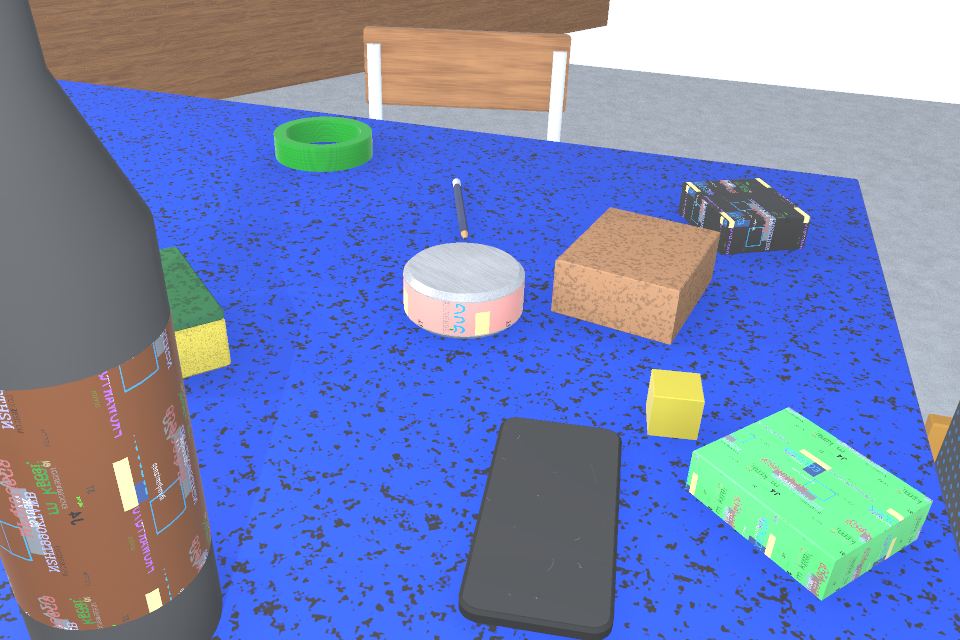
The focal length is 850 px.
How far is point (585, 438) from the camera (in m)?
0.47
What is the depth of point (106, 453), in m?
0.28
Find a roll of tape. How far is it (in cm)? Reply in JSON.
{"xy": [323, 153], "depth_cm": 81.8}
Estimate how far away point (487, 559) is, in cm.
39.5
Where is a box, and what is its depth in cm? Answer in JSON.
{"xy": [744, 215], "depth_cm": 69.3}
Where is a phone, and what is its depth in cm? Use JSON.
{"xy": [547, 531], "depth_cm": 41.1}
